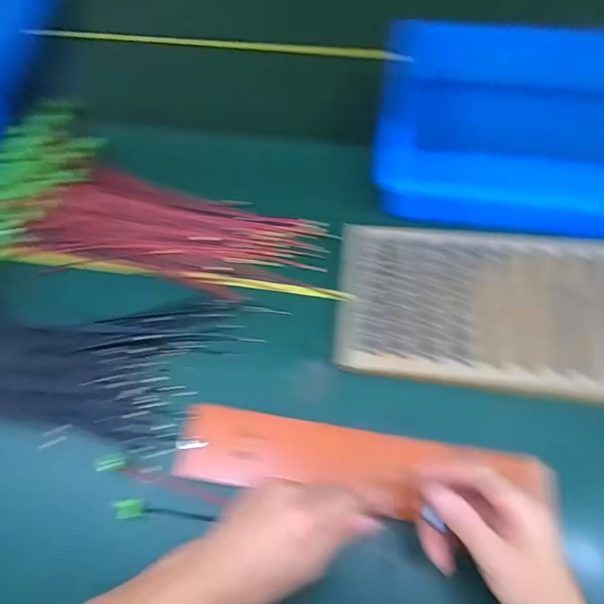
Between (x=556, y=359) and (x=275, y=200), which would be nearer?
(x=556, y=359)

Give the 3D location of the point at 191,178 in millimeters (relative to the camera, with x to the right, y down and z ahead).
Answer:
(-164, -184, 687)

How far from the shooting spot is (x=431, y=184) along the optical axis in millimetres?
676

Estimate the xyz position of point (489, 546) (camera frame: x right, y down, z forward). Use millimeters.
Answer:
(134, 175, 330)

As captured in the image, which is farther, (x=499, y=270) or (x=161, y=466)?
(x=499, y=270)

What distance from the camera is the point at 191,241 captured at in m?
0.578

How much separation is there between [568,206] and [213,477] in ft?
1.862

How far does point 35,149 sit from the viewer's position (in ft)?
2.048

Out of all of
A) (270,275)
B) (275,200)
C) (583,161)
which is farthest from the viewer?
(275,200)

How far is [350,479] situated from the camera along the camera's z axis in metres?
0.405

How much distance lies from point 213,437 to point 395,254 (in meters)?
0.274

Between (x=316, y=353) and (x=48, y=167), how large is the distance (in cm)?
44.3

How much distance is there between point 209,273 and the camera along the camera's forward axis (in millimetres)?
556

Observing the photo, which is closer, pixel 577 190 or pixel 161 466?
pixel 161 466

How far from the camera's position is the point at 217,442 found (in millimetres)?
452

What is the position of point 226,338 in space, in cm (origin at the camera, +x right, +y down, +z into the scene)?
(-8.5, 4.1, 51.7)

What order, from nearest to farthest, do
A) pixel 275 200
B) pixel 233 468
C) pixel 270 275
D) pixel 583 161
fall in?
pixel 233 468 → pixel 270 275 → pixel 583 161 → pixel 275 200

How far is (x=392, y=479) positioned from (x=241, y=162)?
52.6 cm

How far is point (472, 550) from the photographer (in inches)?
13.11

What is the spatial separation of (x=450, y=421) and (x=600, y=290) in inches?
8.51

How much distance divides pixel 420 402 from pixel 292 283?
197 millimetres

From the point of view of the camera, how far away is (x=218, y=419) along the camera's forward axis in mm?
473

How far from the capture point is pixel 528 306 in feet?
1.588
